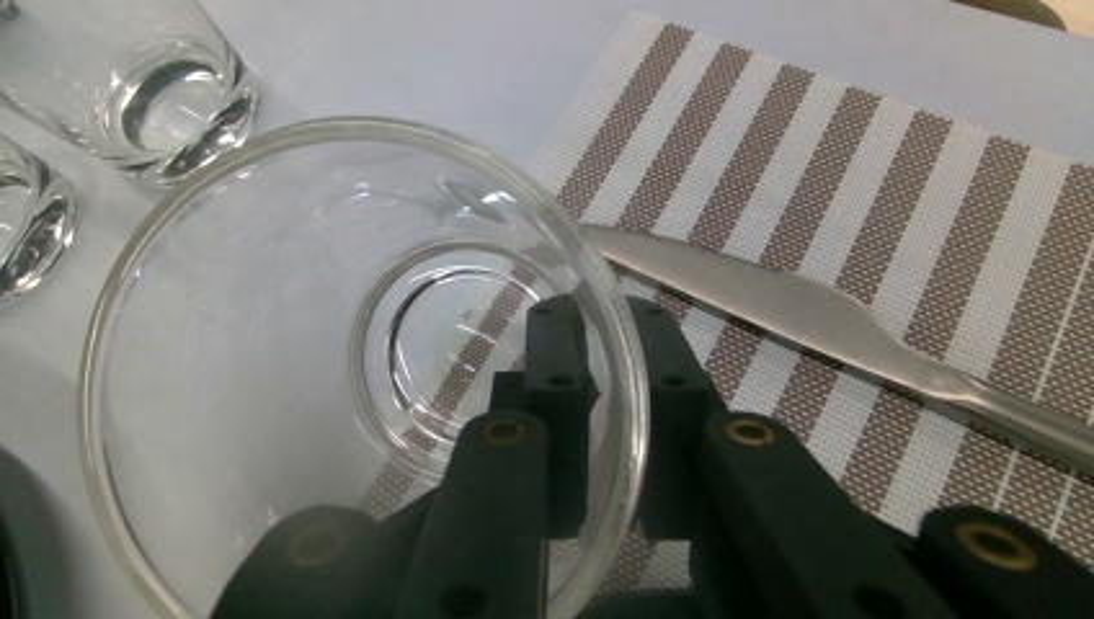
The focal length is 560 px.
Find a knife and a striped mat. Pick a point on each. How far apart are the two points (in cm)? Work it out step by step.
Knife: pixel (829, 315), depth ≈ 16.3 cm
Striped mat: pixel (906, 210), depth ≈ 17.2 cm
Difference in the image plane ≈ 4.3 cm
Depth difference = 17.2 − 16.3 = 0.9 cm
Straight-line distance = √(difference in the image plane² + depth difference²) = √(4.3² + 0.9²) = 4.4 cm
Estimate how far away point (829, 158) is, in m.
0.181
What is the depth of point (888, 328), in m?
0.161
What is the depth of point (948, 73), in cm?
18.4
